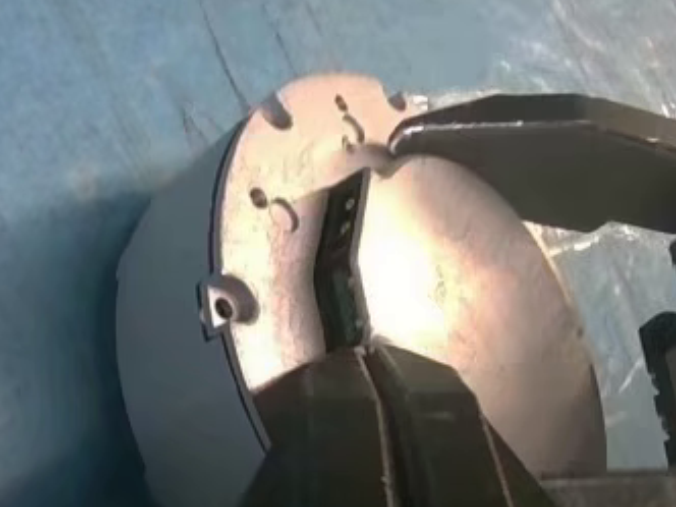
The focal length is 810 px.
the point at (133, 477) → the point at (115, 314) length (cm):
2.7
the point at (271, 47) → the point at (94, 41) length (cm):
5.4
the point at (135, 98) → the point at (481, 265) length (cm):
7.3
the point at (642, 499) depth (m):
0.106
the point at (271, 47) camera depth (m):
0.196
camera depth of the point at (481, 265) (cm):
13.5
